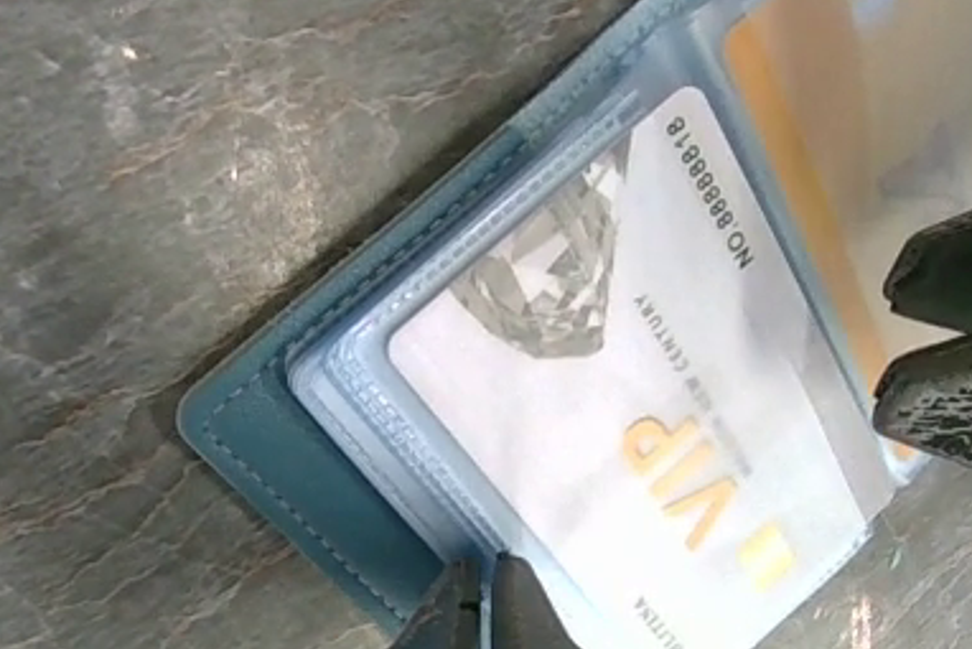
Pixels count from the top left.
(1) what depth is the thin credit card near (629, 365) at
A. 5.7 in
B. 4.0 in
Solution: A
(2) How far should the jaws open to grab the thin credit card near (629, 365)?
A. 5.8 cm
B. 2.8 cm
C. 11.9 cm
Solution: A
